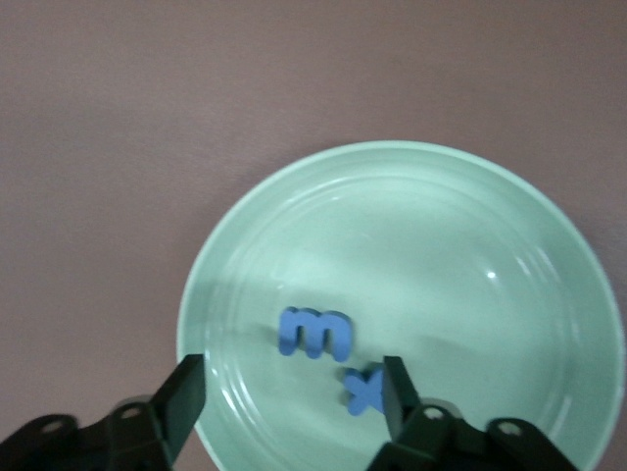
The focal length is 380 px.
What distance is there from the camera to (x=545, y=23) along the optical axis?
0.573 ft

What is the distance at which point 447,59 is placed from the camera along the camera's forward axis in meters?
0.181

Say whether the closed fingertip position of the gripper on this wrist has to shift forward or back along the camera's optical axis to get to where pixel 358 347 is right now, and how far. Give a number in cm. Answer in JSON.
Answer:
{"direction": "forward", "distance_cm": 3.2}

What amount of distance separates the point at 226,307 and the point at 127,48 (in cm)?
14.7

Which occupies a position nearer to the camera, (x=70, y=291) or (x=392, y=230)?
(x=392, y=230)

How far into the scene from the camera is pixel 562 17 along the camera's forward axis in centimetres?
17.4

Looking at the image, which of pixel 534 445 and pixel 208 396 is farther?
pixel 208 396

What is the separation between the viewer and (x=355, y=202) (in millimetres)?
184

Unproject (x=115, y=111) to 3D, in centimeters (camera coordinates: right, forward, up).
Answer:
(-11.0, 20.5, 7.0)

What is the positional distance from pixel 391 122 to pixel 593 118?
0.093 meters

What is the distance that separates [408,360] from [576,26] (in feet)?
0.579

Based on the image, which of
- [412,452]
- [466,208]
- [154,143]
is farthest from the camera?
[154,143]

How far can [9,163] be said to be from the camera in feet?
0.708

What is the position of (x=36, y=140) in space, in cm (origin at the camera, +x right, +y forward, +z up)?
(-15.8, 21.2, 5.6)

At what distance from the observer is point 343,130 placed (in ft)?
0.625

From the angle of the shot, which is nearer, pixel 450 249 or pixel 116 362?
pixel 450 249

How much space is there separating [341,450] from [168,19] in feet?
0.806

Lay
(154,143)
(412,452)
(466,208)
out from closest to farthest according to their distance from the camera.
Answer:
(412,452)
(466,208)
(154,143)

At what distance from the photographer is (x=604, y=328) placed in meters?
0.161

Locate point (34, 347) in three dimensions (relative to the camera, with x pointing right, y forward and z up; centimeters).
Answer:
(-16.8, 22.5, -6.5)

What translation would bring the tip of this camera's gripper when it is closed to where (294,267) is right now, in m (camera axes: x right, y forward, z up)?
(-0.001, 0.030, 0.048)

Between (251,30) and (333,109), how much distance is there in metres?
0.058

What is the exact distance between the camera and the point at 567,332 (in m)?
0.172

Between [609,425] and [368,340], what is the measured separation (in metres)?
0.108

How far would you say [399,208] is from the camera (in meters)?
0.183

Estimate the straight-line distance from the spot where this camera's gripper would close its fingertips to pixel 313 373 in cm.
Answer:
3.8

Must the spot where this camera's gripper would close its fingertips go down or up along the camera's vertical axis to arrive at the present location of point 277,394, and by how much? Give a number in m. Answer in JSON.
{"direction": "down", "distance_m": 0.021}
